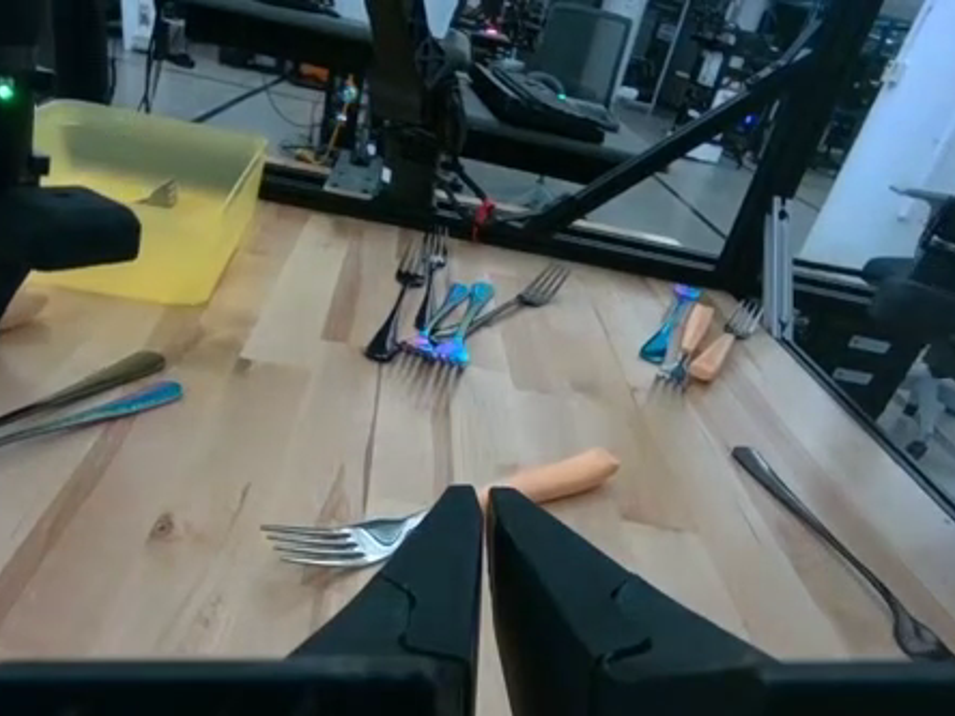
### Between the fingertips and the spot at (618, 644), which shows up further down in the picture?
the spot at (618, 644)

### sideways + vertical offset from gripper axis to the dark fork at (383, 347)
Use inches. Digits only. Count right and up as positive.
-1.4, -3.0

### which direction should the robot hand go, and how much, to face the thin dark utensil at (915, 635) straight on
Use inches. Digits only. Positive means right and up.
+8.8, -6.5

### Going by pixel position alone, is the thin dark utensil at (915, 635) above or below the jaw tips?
below

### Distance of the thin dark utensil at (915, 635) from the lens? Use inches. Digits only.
12.9

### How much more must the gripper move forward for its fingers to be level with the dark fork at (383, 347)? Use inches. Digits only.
14.1

